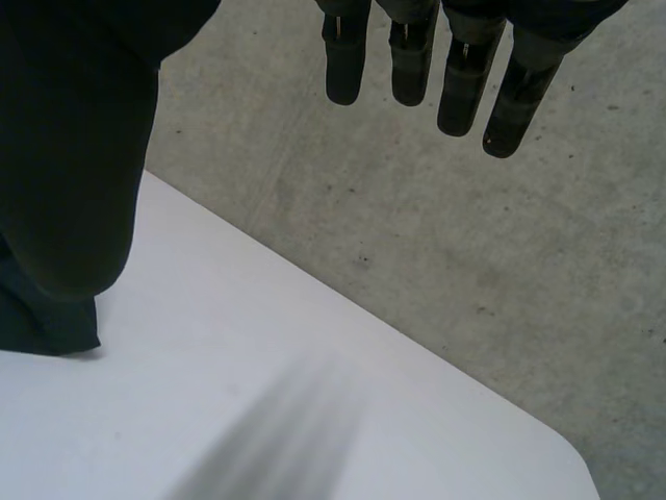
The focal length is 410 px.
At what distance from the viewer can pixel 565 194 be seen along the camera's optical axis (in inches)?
23.12

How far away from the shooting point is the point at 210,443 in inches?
13.09

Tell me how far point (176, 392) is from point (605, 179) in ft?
1.980

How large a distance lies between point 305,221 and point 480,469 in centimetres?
44.8

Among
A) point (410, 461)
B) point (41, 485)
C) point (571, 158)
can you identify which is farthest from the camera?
point (571, 158)

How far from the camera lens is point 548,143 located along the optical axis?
0.582m

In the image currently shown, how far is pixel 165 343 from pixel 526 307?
52.0 cm

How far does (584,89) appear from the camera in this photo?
1.823ft

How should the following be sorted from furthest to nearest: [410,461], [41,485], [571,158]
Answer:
[571,158]
[410,461]
[41,485]

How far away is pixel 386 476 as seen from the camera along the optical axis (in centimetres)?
38.9

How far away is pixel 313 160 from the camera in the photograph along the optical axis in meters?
0.696

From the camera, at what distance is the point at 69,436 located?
28.5 cm

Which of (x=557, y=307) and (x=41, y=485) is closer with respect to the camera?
(x=41, y=485)

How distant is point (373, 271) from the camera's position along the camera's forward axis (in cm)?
70.0

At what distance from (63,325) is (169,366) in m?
0.098

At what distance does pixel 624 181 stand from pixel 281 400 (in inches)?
21.23

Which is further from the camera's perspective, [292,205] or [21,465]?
[292,205]

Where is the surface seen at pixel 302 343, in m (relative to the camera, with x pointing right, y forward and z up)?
(-0.035, 0.527, -0.124)

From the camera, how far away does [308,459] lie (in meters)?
0.363

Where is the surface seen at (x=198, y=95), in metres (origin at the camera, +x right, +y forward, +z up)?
(-0.237, 0.739, 0.274)

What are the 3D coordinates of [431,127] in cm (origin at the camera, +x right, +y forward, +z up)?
(15.6, 62.8, 18.2)

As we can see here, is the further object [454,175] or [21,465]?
[454,175]

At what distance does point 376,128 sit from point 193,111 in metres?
0.343
